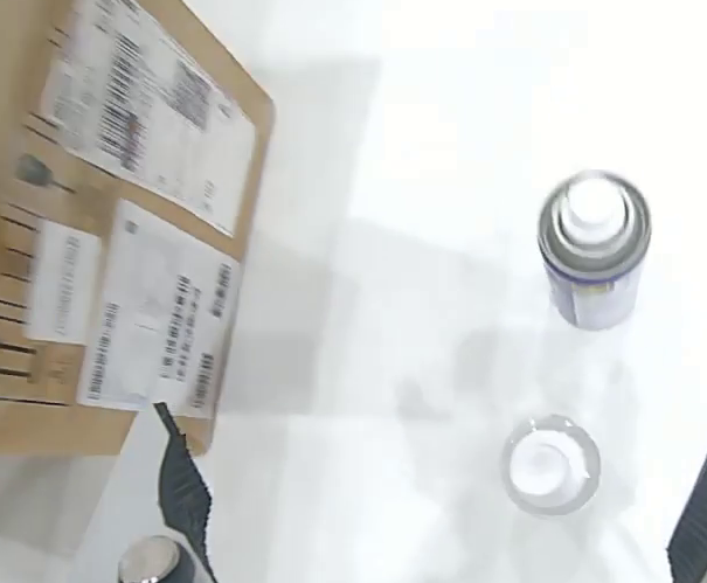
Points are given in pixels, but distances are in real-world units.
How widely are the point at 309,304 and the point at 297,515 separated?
12.5 cm

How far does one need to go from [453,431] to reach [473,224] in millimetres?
120

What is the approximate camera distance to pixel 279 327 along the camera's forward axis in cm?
36.9

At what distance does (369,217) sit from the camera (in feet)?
1.183

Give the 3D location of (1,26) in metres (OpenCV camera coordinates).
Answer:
(-0.136, -0.102, 0.256)

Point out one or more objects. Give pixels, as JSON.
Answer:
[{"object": "clear round cap", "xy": [549, 465]}]

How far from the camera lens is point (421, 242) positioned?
34.3cm

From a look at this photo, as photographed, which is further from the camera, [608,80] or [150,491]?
[608,80]

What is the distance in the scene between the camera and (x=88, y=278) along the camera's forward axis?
301 millimetres

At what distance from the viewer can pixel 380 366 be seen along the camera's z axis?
13.20 inches

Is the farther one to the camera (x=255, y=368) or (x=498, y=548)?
(x=255, y=368)

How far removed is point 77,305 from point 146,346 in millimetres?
47

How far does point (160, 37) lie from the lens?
330 millimetres

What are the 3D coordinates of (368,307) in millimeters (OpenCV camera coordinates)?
(8, 15, 347)

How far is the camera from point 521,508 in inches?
11.14

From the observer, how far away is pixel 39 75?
0.896 ft

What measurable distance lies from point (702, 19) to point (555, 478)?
0.911ft
